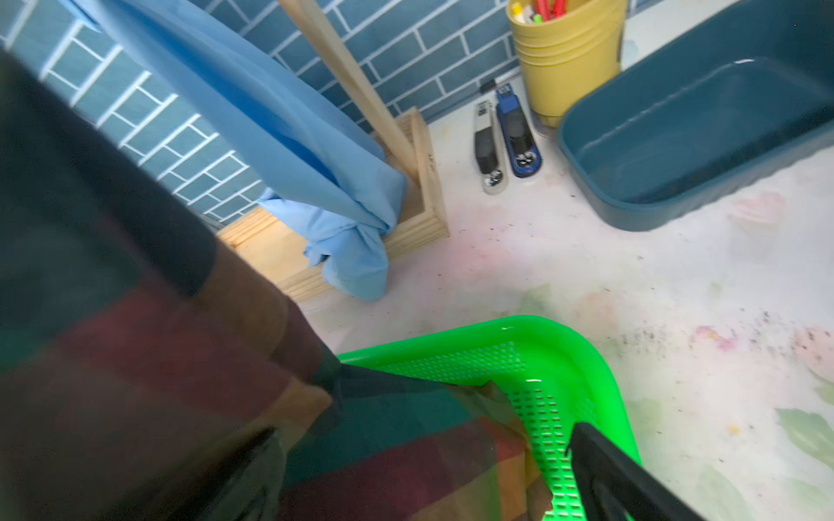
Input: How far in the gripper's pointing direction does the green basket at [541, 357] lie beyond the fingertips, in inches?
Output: The green basket at [541, 357]: 6.1 in.
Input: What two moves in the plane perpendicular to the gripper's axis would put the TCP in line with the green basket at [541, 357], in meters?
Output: Shift 0.113 m to the right and 0.106 m down.
